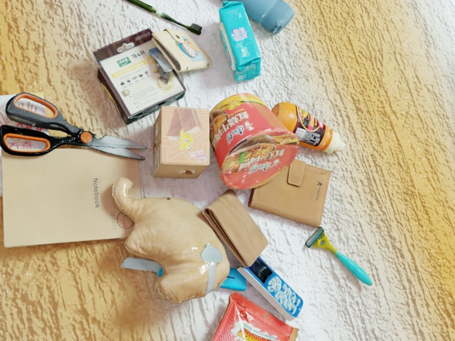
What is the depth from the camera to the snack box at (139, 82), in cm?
96.9
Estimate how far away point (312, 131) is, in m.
1.00
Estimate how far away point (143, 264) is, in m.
0.91
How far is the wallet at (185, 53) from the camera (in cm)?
98.9
